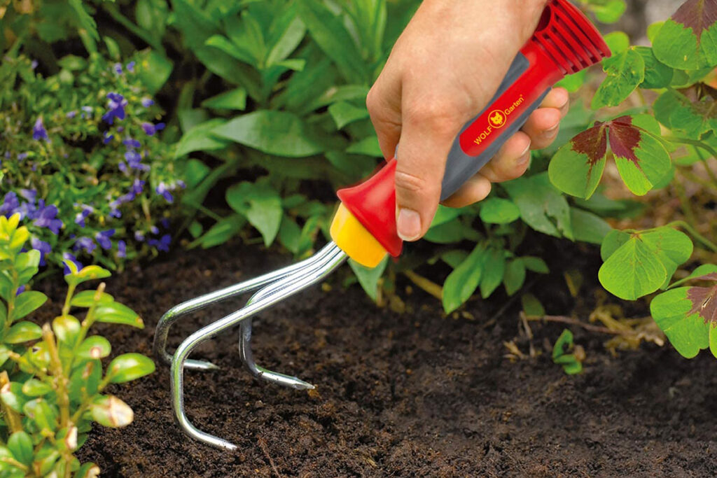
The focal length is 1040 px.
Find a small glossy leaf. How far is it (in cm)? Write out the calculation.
Location: (270, 134)
Edges: (214, 128), (322, 147)
Size in the image = sqrt((322 - 214)^2 + (147 - 128)^2) = 110 px
Physical size: about 7.3 cm
Depth = focal length * physical size / size in the image = 1040 * 7.3 / 110 = 69.0 cm
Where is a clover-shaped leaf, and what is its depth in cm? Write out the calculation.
Location: (624, 149)
Edges: (547, 171), (662, 146)
Size in the image = sqrt((662 - 547)^2 + (171 - 146)^2) = 118 px
Physical size: about 6.3 cm
Depth = focal length * physical size / size in the image = 1040 * 6.3 / 118 = 55.5 cm
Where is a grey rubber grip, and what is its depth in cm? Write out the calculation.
Location: (474, 163)
Edges: (441, 199), (528, 61)
Size in the image = sqrt((528 - 441)^2 + (199 - 61)^2) = 163 px
Physical size: about 8.4 cm
Depth = focal length * physical size / size in the image = 1040 * 8.4 / 163 = 53.6 cm
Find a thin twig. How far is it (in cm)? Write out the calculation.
Location: (579, 324)
Edges: (526, 318), (630, 334)
Size in the image = sqrt((630 - 526)^2 + (334 - 318)^2) = 105 px
Physical size: about 6.8 cm
Depth = focal length * physical size / size in the image = 1040 * 6.8 / 105 = 67.4 cm
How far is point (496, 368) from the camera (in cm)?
65.1
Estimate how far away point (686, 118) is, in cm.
57.0
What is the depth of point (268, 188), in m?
0.727
